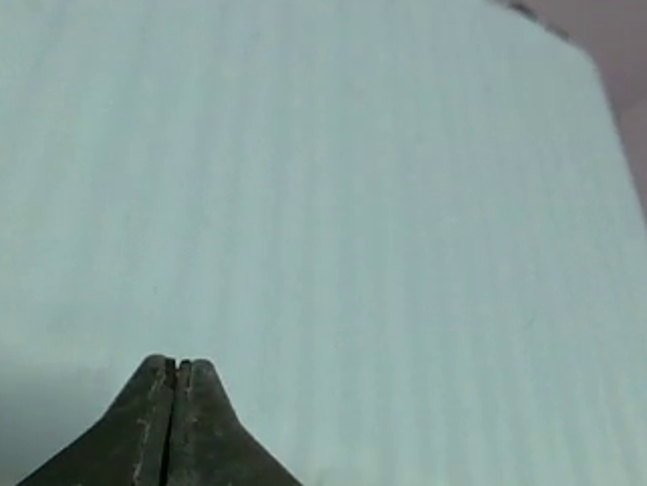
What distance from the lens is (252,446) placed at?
0.314 ft

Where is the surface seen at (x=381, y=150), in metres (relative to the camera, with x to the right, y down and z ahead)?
(0.023, -0.038, 0.334)

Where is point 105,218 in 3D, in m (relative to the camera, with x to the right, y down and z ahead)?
(-0.063, -0.007, 0.224)

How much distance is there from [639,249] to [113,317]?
0.305 metres

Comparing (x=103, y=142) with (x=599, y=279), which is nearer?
(x=103, y=142)

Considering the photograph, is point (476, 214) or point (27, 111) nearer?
point (27, 111)

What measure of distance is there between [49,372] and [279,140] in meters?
0.141

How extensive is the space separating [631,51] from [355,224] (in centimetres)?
74.3

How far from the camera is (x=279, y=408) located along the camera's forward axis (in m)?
0.222

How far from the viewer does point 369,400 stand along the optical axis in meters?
0.246

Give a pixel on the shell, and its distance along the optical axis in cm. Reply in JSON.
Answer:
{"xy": [246, 188], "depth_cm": 27.0}

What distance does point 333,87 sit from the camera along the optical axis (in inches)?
13.45

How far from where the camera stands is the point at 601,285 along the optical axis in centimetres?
37.9

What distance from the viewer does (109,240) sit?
8.65 inches

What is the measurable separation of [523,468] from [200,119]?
0.531 ft

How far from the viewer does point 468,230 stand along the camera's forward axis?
338 mm

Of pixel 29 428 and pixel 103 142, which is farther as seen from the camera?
pixel 103 142

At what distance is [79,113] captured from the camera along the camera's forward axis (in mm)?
242
